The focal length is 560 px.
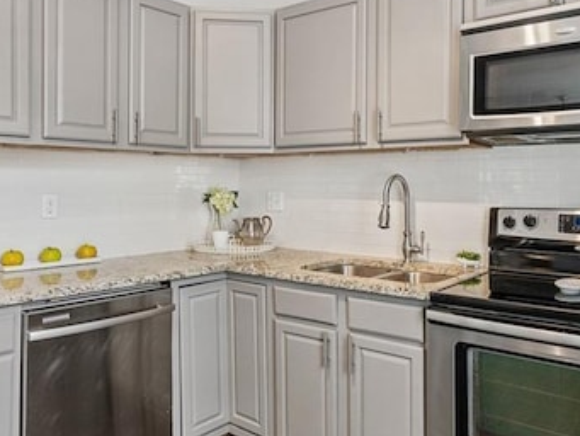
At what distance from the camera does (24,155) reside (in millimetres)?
2645

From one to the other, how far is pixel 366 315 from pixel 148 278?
3.04ft

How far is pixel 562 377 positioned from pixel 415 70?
1.36 m

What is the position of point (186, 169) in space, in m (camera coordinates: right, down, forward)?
(-0.60, -0.28, 3.32)

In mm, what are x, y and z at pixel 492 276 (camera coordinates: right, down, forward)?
(831, 241, 2242)

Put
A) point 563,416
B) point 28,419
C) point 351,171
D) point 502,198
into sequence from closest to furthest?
point 563,416
point 28,419
point 502,198
point 351,171

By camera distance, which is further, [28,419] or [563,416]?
[28,419]

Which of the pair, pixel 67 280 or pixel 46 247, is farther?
pixel 46 247

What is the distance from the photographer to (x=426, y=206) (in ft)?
8.87

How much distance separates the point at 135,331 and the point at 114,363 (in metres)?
0.15

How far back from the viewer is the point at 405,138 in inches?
95.4

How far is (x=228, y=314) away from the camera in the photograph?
8.96ft

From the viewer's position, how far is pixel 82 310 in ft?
7.09

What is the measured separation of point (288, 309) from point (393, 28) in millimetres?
1318

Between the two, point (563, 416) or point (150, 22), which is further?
point (150, 22)

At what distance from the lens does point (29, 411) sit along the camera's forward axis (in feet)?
6.65

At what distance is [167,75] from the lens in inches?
112

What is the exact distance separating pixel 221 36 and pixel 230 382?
1.76 meters

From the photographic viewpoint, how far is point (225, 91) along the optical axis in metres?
2.98

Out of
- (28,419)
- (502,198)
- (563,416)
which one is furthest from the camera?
(502,198)

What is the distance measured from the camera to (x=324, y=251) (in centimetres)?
315

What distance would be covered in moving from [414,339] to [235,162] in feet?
6.22

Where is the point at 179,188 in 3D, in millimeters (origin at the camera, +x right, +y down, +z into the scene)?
(-633, -170, 3289)
